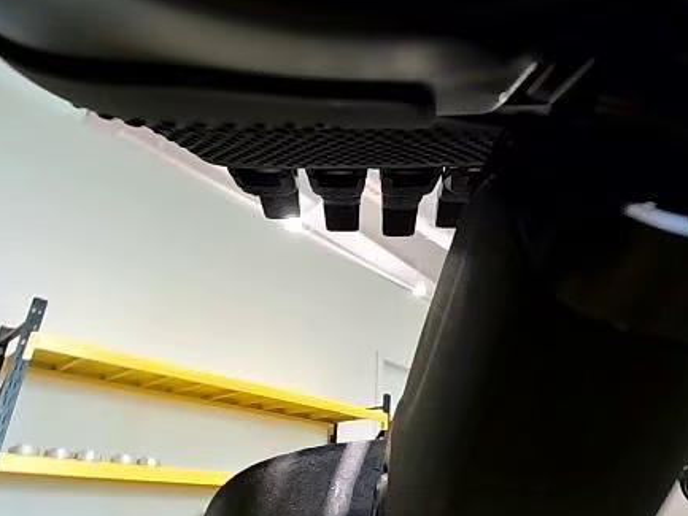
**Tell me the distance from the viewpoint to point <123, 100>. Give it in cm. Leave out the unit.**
6.8

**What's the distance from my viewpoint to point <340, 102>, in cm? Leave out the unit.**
6.1

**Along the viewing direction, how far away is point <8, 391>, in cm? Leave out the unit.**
143.2

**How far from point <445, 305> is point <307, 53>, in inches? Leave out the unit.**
1.6

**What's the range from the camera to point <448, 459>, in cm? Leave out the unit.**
6.9

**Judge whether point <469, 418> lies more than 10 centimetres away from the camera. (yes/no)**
No

